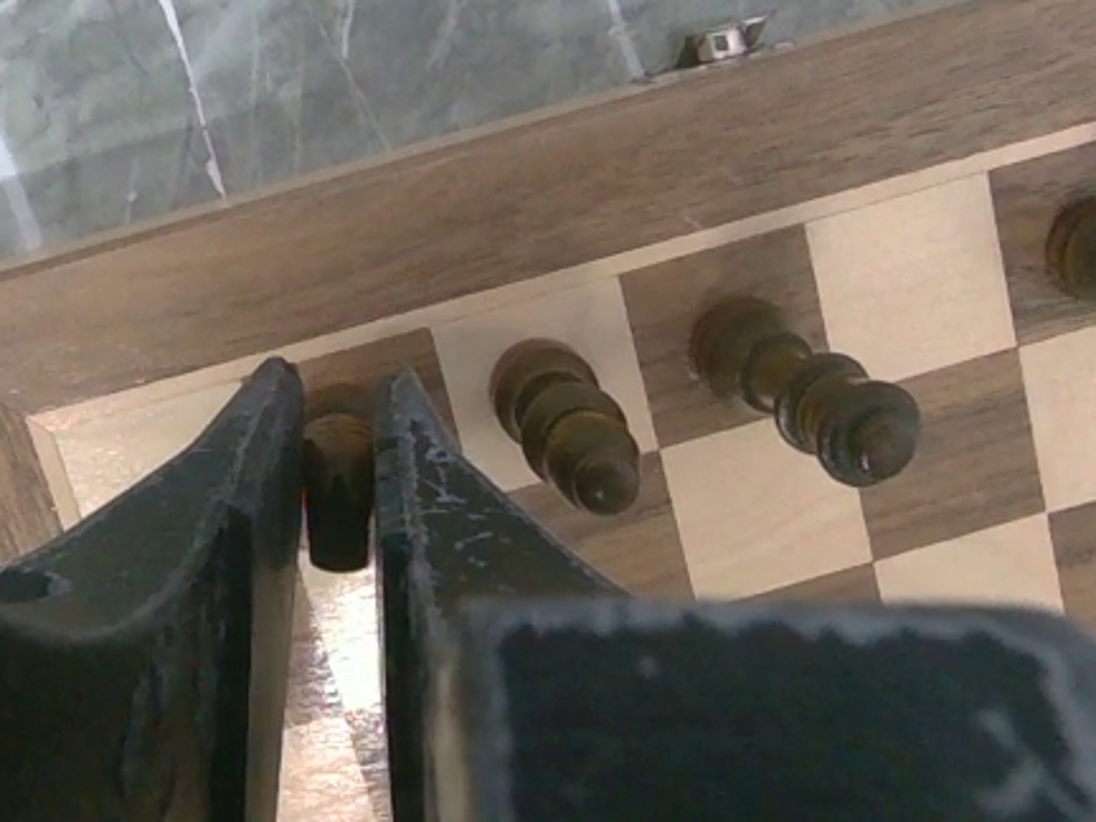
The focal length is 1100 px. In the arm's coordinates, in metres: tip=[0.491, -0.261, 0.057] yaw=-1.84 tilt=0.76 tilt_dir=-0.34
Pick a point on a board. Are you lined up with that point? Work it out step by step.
Board: pixel (835, 178)
Spot straight below the gripper: (339, 343)
Offset right in the image ≈ 0.078 m
Offset up in the image ≈ 0.027 m
Image right, in the arm's axes = (cos(yaw), sin(yaw)) = (cos(-1.84), sin(-1.84)) = (-0.266, -0.964)
Image up, in the arm's axes = (-sin(yaw), cos(yaw)) = (0.964, -0.266)
Move = offset right × image right + offset up × image up = 0.078 × (-0.266, -0.964) + 0.027 × (0.964, -0.266) = (0.005, -0.082) m
Target = tip + move = (0.491, -0.261) + (0.005, -0.082) = (0.496, -0.343) m
Distance to move = √(0.005² + (-0.082)²) = 0.082 m
Lined up (within 0.02 m)? 0.082 ≥ 0.02, so no
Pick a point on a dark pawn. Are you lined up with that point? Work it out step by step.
Dark pawn: pixel (843, 414)
Spot straight below the gripper: (339, 343)
Offset right in the image ≈ 0.060 m
Offset up in the image ≈ 0.001 m
Image right, in the arm's axes = (cos(yaw), sin(yaw)) = (cos(-1.84), sin(-1.84)) = (-0.266, -0.964)
Image up, in the arm's axes = (-sin(yaw), cos(yaw)) = (0.964, -0.266)
Move = offset right × image right + offset up × image up = 0.060 × (-0.266, -0.964) + 0.001 × (0.964, -0.266) = (-0.015, -0.058) m
Target = tip + move = (0.491, -0.261) + (-0.015, -0.058) = (0.476, -0.319) m
Distance to move = √((-0.015)² + (-0.058)²) = 0.060 m
Lined up (within 0.02 m)? 0.060 ≥ 0.02, so no
